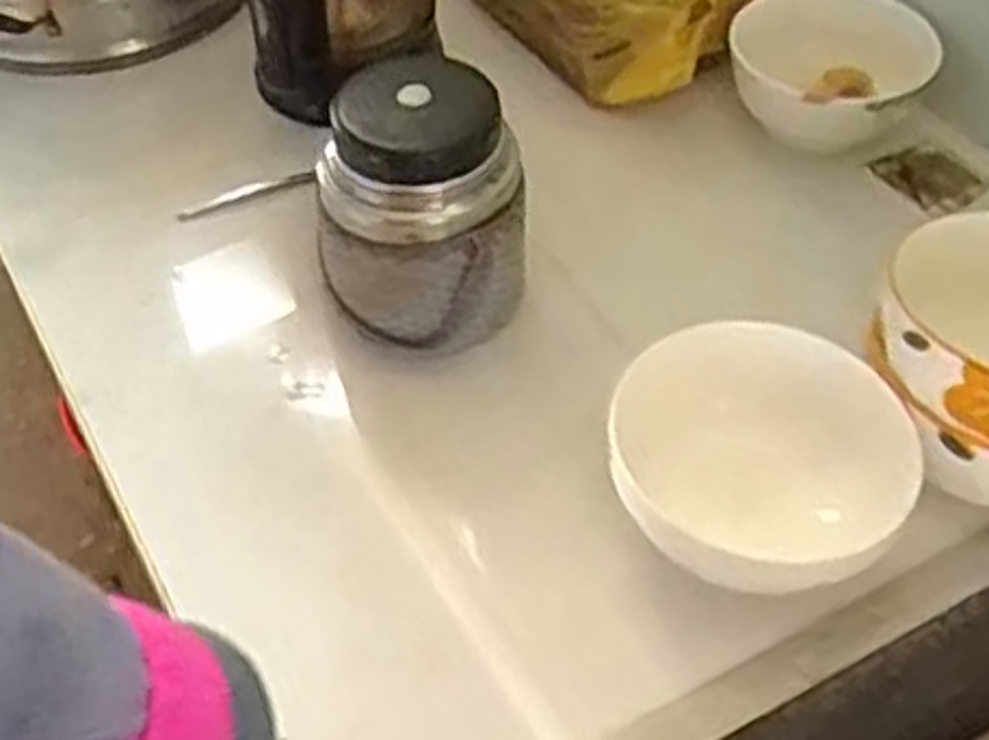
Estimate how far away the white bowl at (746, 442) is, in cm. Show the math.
Edges: (607, 456), (923, 456)
True size ≈ 15.1 cm
Size in the image = 923 − 607 = 316 px
Focal length ≈ 1280 px
Depth = focal length × true size ÷ size in the image = 1280 × 15.1 ÷ 316 = 61.2 cm
